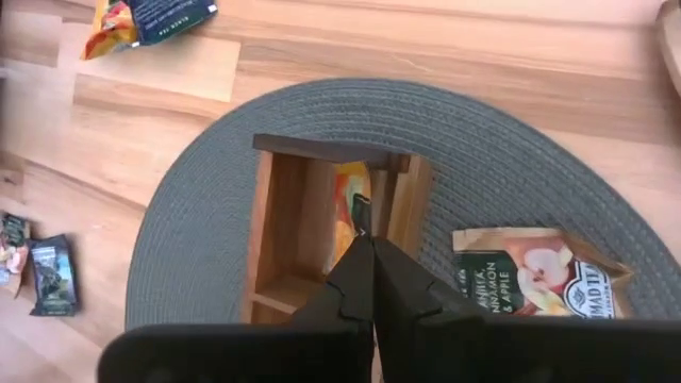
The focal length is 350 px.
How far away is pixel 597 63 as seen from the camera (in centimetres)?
16.0

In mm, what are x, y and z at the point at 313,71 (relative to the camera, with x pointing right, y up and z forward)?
(-15, 76, 216)

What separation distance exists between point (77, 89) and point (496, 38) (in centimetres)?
34.1

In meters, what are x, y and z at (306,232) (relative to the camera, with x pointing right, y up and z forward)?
(-0.017, -0.022, 0.199)

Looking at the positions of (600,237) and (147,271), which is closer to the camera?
(600,237)

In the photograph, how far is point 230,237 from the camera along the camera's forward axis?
0.242m

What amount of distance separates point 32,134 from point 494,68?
16.14 inches

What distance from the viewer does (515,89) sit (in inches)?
6.82

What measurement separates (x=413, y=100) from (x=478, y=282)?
0.103 metres

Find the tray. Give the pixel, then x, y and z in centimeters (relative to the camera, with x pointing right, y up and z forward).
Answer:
[300,218], at (-2.1, -1.4, 19.7)

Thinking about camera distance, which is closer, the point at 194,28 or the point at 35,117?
the point at 194,28

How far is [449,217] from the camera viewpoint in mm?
185

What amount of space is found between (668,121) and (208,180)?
0.259m

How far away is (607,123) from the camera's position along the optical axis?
159 mm

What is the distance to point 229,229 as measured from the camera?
241 millimetres

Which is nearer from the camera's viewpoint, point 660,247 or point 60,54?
point 660,247

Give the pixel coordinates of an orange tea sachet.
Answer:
(345, 202)

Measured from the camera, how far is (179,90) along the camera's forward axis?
26.0 cm

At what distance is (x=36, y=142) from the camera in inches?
13.05
